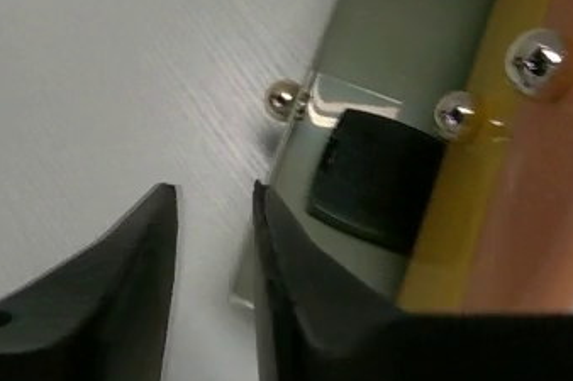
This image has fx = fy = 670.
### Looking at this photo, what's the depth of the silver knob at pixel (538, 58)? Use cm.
20.3 centimetres.

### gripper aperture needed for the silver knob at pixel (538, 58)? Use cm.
1.9 centimetres.

